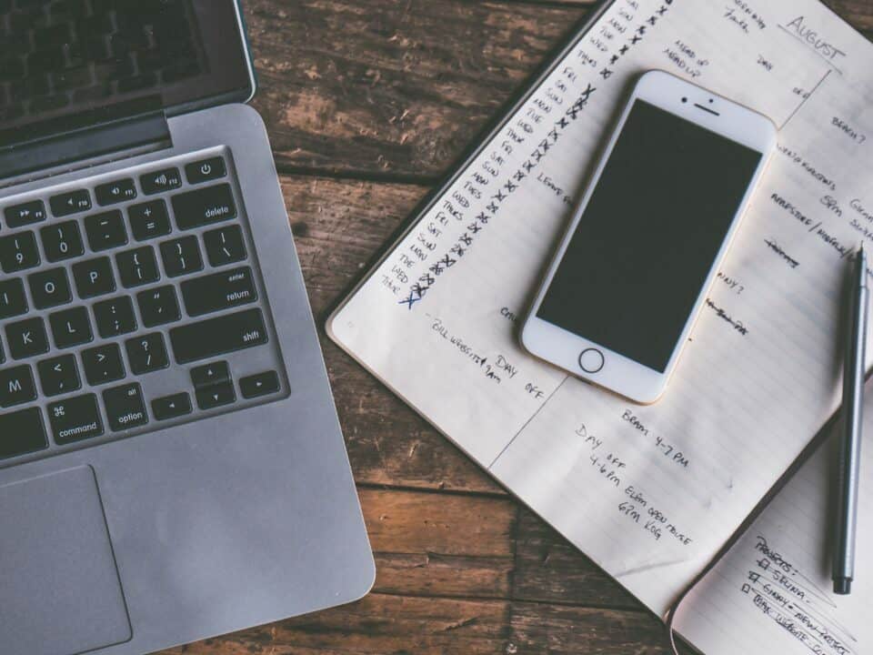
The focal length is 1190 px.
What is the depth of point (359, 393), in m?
0.53
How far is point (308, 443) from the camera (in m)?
0.50
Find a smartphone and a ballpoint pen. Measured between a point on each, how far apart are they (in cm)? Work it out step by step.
Smartphone: at (648, 237), depth ~ 52.4 cm
Ballpoint pen: at (851, 429), depth ~ 51.0 cm
Difference in the image plane ~ 11.8 cm
Depth difference = 52.4 - 51.0 = 1.4 cm
Total distance = sqrt(difference in the image plane**2 + depth difference**2) = sqrt(11.8**2 + 1.4**2) = 11.9 cm
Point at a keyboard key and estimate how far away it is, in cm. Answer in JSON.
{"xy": [218, 336], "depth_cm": 50.1}
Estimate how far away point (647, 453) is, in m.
0.52
